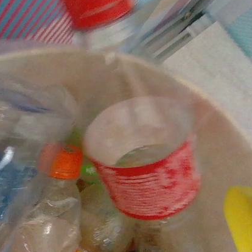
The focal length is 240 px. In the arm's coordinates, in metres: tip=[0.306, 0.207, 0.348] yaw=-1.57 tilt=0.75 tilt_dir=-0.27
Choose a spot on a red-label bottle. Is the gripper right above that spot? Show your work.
Red-label bottle: at (145, 168)
Going straight down, the gripper lands at: (56, 178)
Error right in the picture ≈ 0.026 m
Error up in the picture ≈ 0.012 m
Picture right, in the arm's axes = (cos(yaw), sin(yaw)) = (cos(-1.57), sin(-1.57)) = (0.001, -1.000)
Picture up, in the arm's axes = (-sin(yaw), cos(yaw)) = (1.000, 0.001)
Move = error right · picture right + error up · picture up = 0.026 · (0.001, -1.000) + 0.012 · (1.000, 0.001) = (0.012, -0.026) m
New position = tip + move = (0.306, 0.207) + (0.012, -0.026) = (0.318, 0.181) m
Length of the move = √(0.012² + (-0.026)²) = 0.029 m
Lined up (within 0.02 m)? 0.029 ≥ 0.02, so no
